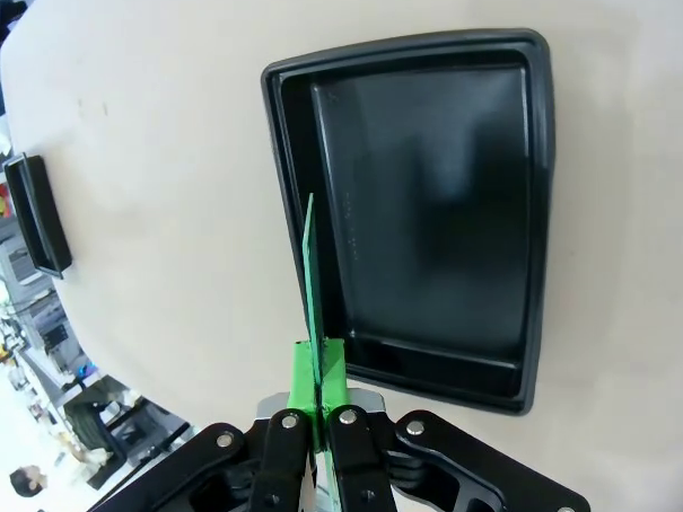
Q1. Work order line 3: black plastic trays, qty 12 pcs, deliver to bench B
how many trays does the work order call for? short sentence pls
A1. The work order calls for 12 pcs.

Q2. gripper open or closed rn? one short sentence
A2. The gripper is closed on a thin flat piece.

Q3. Which object has the greater depth, the surface at <256, 333> or the tray at pixel <522, 208>? Reply in plain English.
A3. The surface at <256, 333>, it's more distant.

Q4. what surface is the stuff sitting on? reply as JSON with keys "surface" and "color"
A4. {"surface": "tabletop", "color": "beige"}

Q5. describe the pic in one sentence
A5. A gripper with green fingertips holds a thin green piece by a black rectangular tray on a beige tabletop, with another black container near the table's edge and a cluttered room beyond.

Q6. So how far away from us is the surface at <484, 121> in this picture? Reply in plain English.
A6. Roughly 176 mm from the viewpoint.

